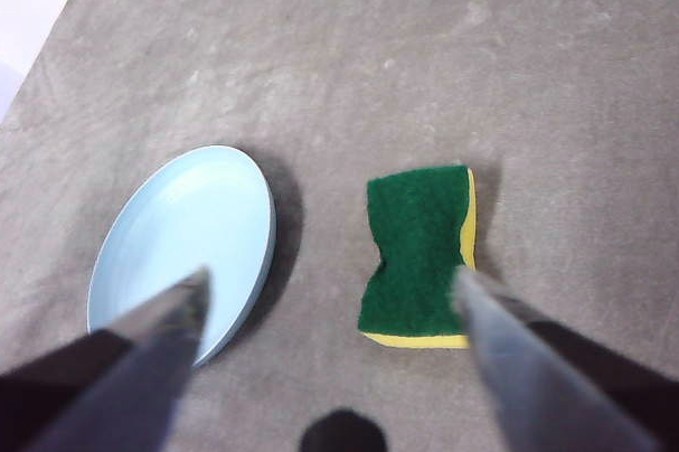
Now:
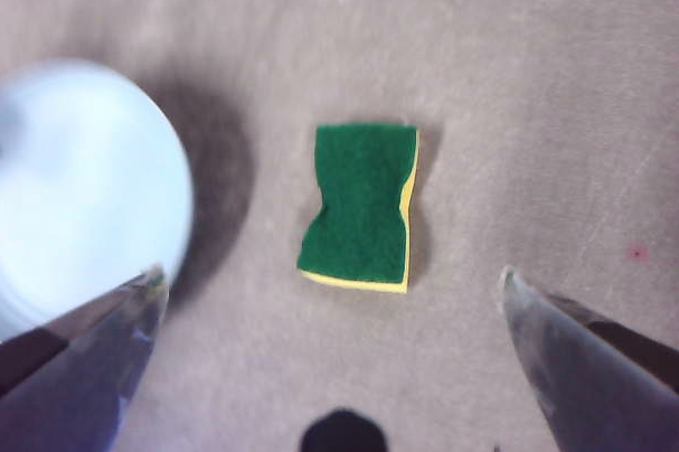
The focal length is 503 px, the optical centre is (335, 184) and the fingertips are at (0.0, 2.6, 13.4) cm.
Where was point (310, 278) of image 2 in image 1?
[375, 341]
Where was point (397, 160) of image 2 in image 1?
[451, 201]
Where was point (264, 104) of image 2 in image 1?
[323, 174]
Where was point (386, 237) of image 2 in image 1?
[447, 283]
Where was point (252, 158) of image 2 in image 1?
[314, 228]
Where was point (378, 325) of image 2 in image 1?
[457, 389]
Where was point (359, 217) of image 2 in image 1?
[416, 265]
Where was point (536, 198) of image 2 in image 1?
[617, 223]
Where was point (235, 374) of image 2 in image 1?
out of view
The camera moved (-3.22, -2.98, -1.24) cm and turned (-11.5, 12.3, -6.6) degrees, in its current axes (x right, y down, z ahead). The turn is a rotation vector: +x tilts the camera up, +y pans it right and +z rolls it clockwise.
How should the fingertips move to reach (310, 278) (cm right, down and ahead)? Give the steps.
Match in image 1: (375, 341)
Lens distortion: small
Without the rotation = (375, 341) rotated by (11.5, -12.3, 6.6) degrees = (255, 233)
Shift in x = 255 - 310 = -55 px
Pixels from centre = 255 - 335 = -80 px
Depth = (focal length * move right - pixels from centre * move ahead) / shift = (503 * (-3.22) - (-80) * (-1.24)) / (-55) = (-1619.66 - 99.2) / (-55) = -1718.86 / (-55) = 31.3 cm
Right of the camera = (x - centre x) * depth / focal length = (310 - 335) * 31.3 / 503 = -1.6 cm
Down from the camera = (y - centre y) * depth / focal length = (278 - 184) * 31.3 / 503 = 5.8 cm
Offset = (right, down, depth) - fingertips = (-1.6, 5.8, 31.3) - (0.0, 2.6, 13.4) = (-1.6, 3.2, 17.9) cm
Would the fingertips close on that exact spot? no
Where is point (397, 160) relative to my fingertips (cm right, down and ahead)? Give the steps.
Match in image 1: (451, 201)
Lens distortion: small
Without the rotation = (451, 201) rotated by (11.5, -12.3, 6.6) degrees = (345, 107)
Shift in y = 107 - 160 = -53 px
Pixels from centre = 107 - 184 = -77 px
Depth = (focal length * move down - pixels from centre * move ahead) / shift = (503 * (-2.98) - (-77) * (-1.24)) / (-53) = (-1498.94 - 95.48) / (-53) = -1594.42 / (-53) = 30.1 cm
Right of the camera = (x - centre x) * depth / focal length = (397 - 335) * 30.1 / 503 = 3.7 cm
Down from the camera = (y - centre y) * depth / focal length = (160 - 184) * 30.1 / 503 = -1.4 cm
Offset = (right, down, depth) - fingertips = (3.7, -1.4, 30.1) - (0.0, 2.6, 13.4) = (3.7, -4.0, 16.7) cm
Would the fingertips close on that exact spot? no
